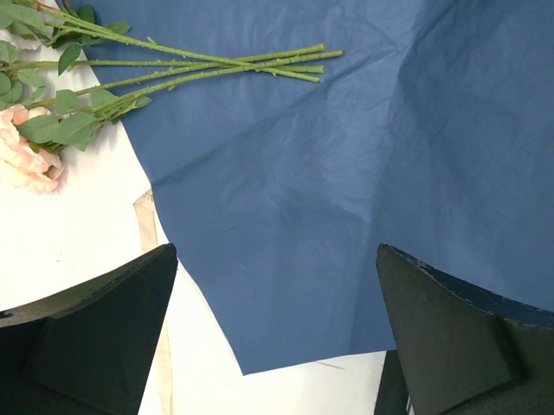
Estimate depth: pixel column 412, row 33. Measure in centimeters. Tell me briefly.
=> Somewhere near 29.8 centimetres.
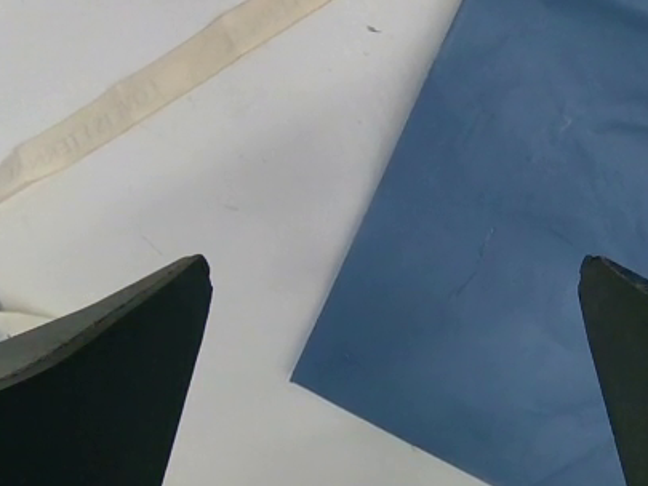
Estimate depth: pixel column 250, row 373. Measure in centimeters. Tell me briefly.
=> Somewhere near 37.5 centimetres.
